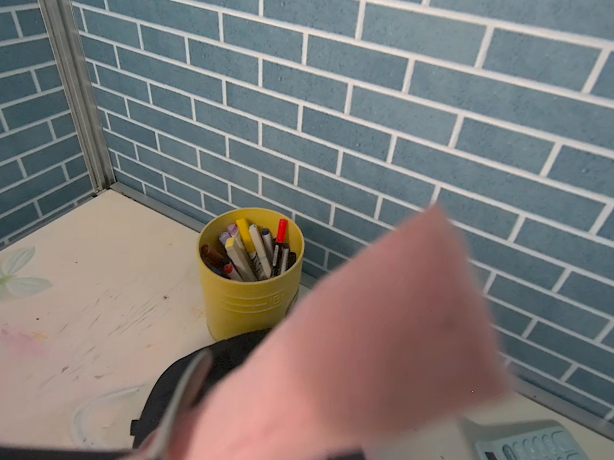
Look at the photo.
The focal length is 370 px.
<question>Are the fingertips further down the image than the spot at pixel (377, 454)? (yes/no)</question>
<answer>No.</answer>
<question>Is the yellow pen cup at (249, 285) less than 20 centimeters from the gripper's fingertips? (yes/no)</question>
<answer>No.</answer>
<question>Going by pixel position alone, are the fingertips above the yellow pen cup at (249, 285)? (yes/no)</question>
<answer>No.</answer>
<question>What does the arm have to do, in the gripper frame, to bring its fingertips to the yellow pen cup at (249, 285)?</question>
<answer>Left by 6.1 centimeters, down by 15.0 centimeters, forward by 22.3 centimeters.</answer>
